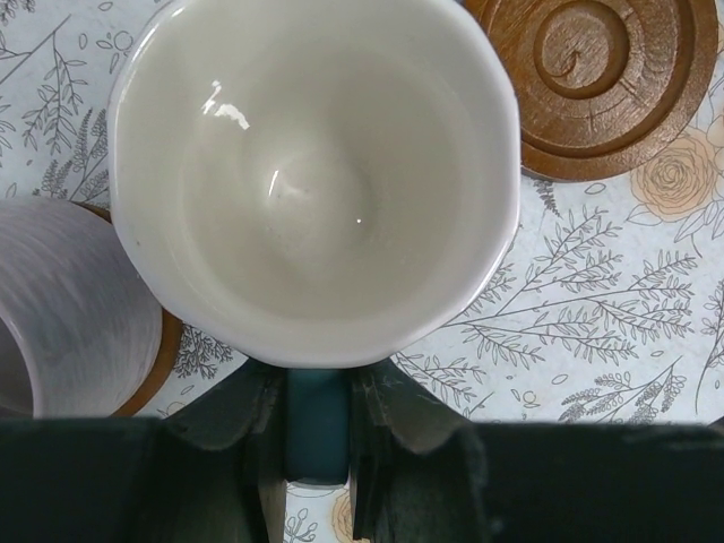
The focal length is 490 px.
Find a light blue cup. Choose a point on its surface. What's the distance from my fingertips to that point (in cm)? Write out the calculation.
Where the fingertips would meet: at (325, 338), depth ≈ 14.9 cm
Light blue cup: at (315, 170), depth ≈ 11.6 cm
Ahead = object depth - fingertip depth = 11.6 - 14.9 = -3.3 cm
Right of the fingertips ≈ -0.2 cm
Down from the fingertips ≈ -4.4 cm
Distance = √(ahead² + right² + down²) = √((-3.3)² + (-0.2)² + (-4.4)²) = 5.5 cm
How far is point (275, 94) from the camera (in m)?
0.10
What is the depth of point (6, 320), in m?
0.13
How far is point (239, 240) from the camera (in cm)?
10.9
